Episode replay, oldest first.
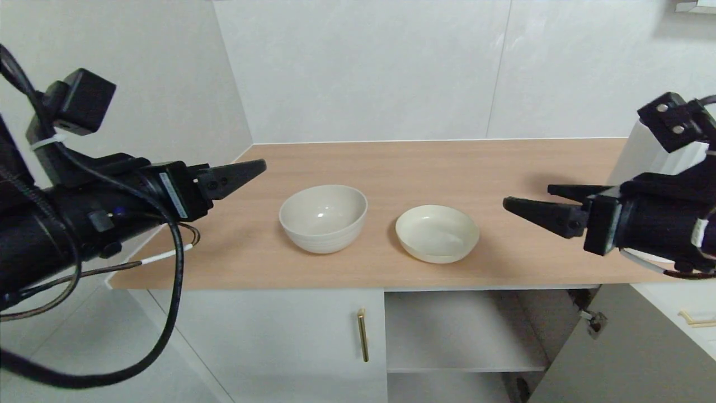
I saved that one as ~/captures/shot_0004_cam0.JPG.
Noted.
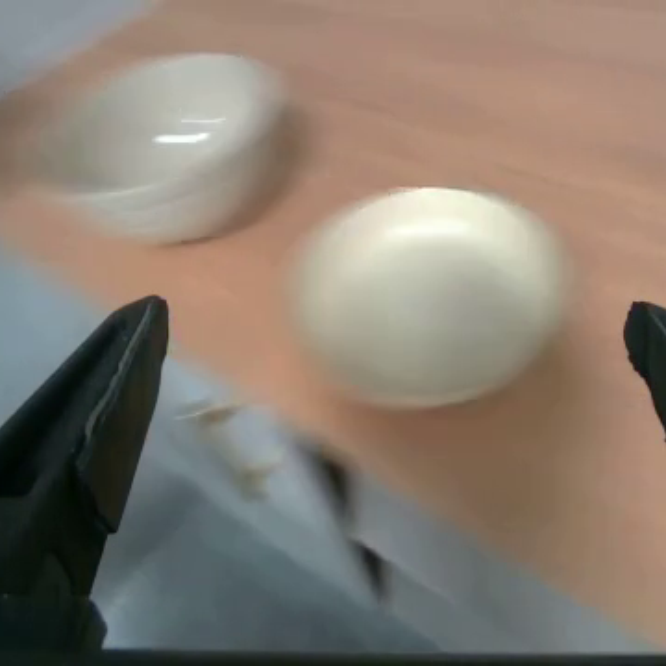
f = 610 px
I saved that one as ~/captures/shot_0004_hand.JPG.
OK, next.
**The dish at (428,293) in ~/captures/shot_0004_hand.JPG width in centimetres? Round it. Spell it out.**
Fourteen centimetres.

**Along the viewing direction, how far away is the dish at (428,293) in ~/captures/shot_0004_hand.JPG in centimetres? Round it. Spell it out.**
Thirty-one centimetres.

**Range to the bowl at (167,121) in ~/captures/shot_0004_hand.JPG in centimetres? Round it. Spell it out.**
Forty-two centimetres.

